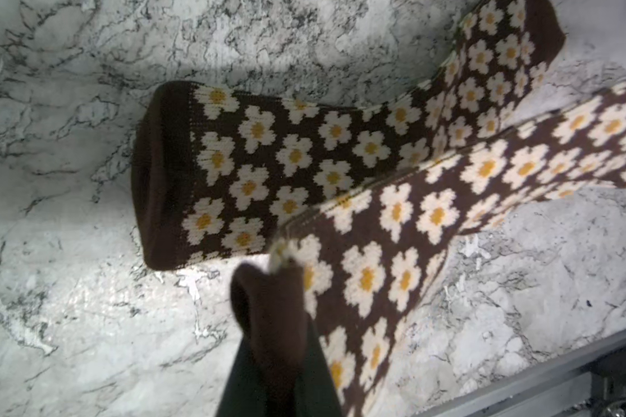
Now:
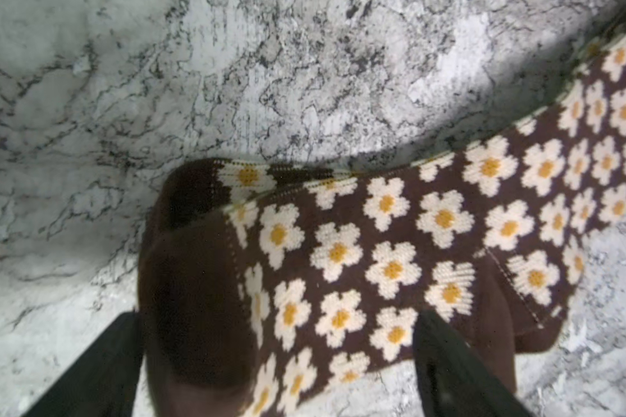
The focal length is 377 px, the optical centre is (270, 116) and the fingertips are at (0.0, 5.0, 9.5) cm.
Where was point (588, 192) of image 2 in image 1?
[460, 120]
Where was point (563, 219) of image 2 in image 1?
[444, 142]
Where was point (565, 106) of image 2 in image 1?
[446, 66]
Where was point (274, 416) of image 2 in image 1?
[222, 249]
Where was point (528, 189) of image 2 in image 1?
[428, 128]
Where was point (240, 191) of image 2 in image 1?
[211, 107]
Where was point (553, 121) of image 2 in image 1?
[441, 79]
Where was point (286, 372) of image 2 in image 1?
[233, 222]
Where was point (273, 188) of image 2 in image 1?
[237, 107]
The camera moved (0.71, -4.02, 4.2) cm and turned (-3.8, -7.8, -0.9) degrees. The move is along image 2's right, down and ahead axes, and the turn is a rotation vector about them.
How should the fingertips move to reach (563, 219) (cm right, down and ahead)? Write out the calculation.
Same point in image 1: (444, 142)
Lens distortion: small
Without the rotation = (444, 142) rotated by (3.8, 7.8, 0.9) degrees = (510, 121)
Shift in y = 121 − 219 = -98 px
Pixels from centre = 121 − 116 = 5 px
Depth = (focal length × move down − pixels from centre × move ahead) / shift = (377 × (-4.02) − 5 × 4.2) / (-98) = (-1515.54 − 21) / (-98) = -1536.54 / (-98) = 15.7 cm
Right of the camera ≈ 12.2 cm
Down from the camera ≈ 4.0 cm
Offset = (right, down, depth) − fingertips = (12.2, 4.0, 15.7) − (0.0, 5.0, 9.5) = (12.2, -1.0, 6.2) cm
Would closing now pinch that exact spot? no
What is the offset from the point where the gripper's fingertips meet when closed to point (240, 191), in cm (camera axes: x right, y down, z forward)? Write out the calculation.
Same point in image 1: (211, 107)
Lens distortion: small
Without the rotation = (211, 107) rotated by (3.8, 7.8, 0.9) degrees = (263, 82)
Shift in y = 82 − 191 = -109 px
Pixels from centre = 82 − 116 = -34 px
Depth = (focal length × move down − pixels from centre × move ahead) / shift = (377 × (-4.02) − (-34) × 4.2) / (-109) = (-1515.54 − (-142.8)) / (-109) = -1372.74 / (-109) = 12.6 cm
Right of the camera = (x − centre x) × depth / focal length = (240 − 270) × 12.6 / 377 = -1.0 cm
Down from the camera = (y − centre y) × depth / focal length = (191 − 116) × 12.6 / 377 = 2.5 cm
Offset = (right, down, depth) − fingertips = (-1.0, 2.5, 12.6) − (0.0, 5.0, 9.5) = (-1.0, -2.5, 3.1) cm
Would closing now pinch that exact spot? no
